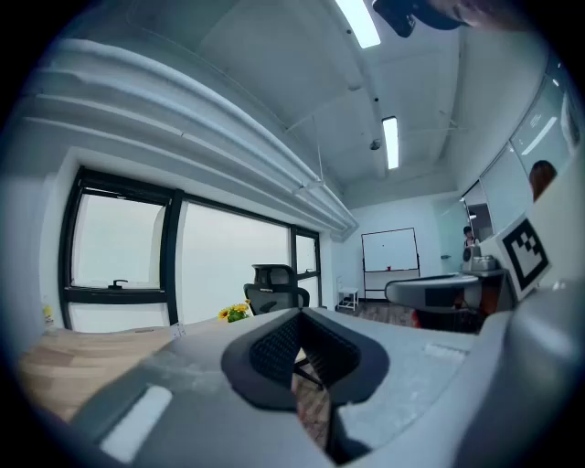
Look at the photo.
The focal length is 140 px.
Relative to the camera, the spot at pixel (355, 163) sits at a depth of 2.8 meters.
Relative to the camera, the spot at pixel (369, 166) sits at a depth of 2.8 meters.
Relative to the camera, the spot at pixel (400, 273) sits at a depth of 2.5 meters.
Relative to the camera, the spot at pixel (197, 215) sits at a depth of 1.2 meters.
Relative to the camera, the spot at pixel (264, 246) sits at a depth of 1.9 meters.
